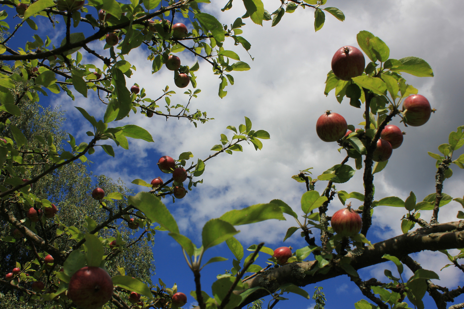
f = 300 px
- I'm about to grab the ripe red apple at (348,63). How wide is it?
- approx. 6.0 centimetres
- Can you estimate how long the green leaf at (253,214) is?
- approx. 7.0 centimetres
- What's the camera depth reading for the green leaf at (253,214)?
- approx. 33.7 centimetres
